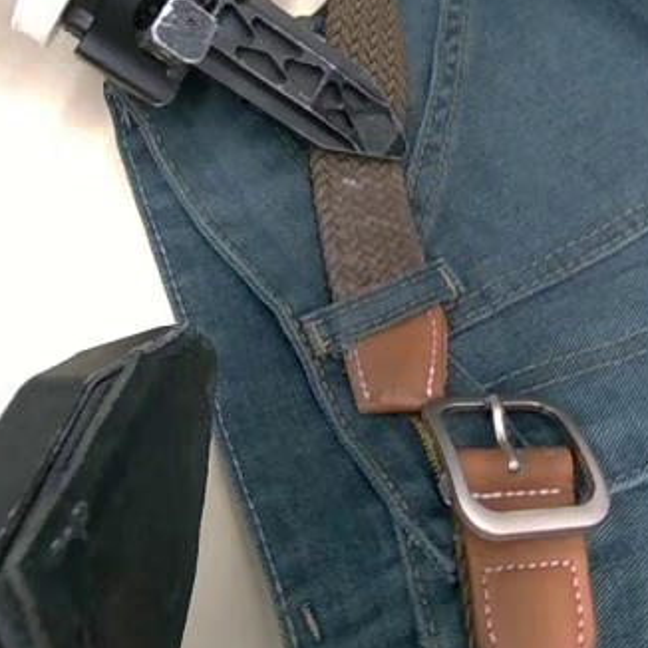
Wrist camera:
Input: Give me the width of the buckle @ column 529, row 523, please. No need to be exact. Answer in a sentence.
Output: The estimated width of the buckle @ column 529, row 523 is 4 cm.
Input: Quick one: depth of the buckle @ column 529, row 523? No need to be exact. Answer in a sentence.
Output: The buckle @ column 529, row 523 has a depth from the camera of 19 cm.
